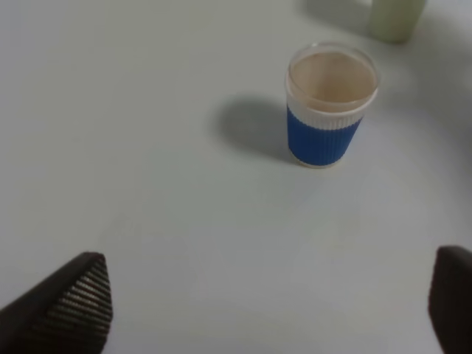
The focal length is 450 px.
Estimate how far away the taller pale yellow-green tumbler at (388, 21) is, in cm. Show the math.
Real size ≈ 3.3 cm
Edges: (368, 21), (417, 21)
Apparent size = 417 − 368 = 49 px
Distance from the camera = focal length × real size / apparent size = 450 × 3.3 / 49 = 30.3 cm
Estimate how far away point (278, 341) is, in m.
0.213
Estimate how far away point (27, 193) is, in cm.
25.8
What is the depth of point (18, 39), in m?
0.329
